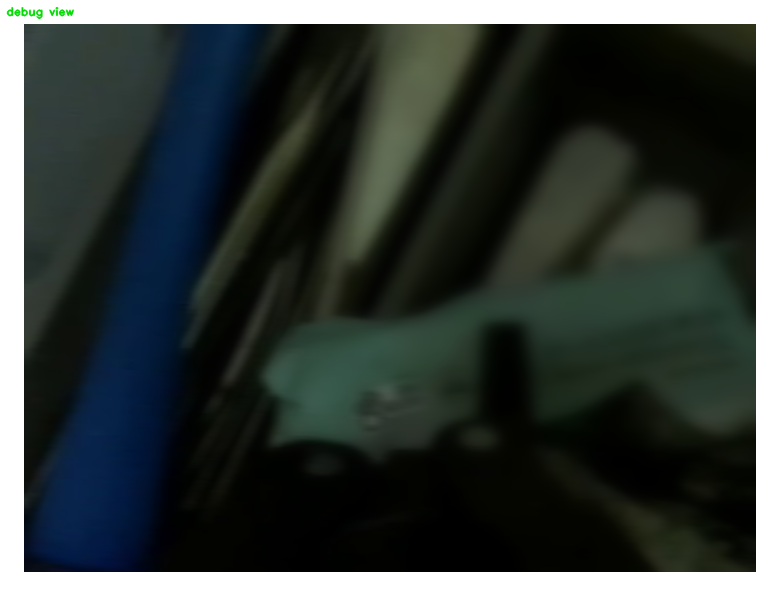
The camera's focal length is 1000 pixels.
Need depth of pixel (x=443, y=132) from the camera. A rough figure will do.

Around 21 cm

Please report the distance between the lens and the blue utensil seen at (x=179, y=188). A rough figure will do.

Around 19 cm

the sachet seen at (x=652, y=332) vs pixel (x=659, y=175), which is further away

Pixel (x=659, y=175)

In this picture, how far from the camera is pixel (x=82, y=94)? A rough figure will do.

Around 26 cm

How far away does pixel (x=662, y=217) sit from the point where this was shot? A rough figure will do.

Around 23 cm

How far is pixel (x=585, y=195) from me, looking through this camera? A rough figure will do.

Around 23 cm

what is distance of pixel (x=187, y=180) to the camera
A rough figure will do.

Around 19 cm

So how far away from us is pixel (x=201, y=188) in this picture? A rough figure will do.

Around 19 cm

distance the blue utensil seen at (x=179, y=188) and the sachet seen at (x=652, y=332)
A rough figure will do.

Around 10 cm

